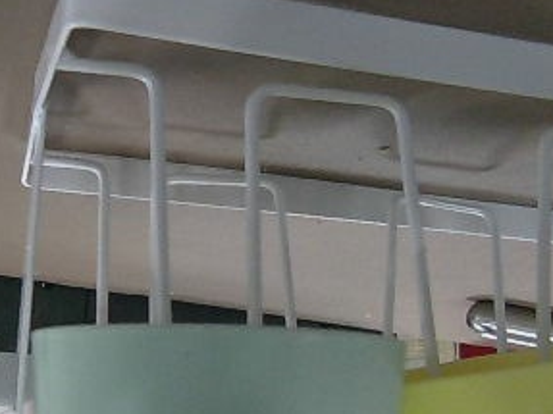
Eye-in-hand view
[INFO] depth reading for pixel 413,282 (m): 0.536
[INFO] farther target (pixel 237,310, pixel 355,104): pixel 237,310
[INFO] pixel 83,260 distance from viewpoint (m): 0.494
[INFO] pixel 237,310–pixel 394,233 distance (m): 0.328
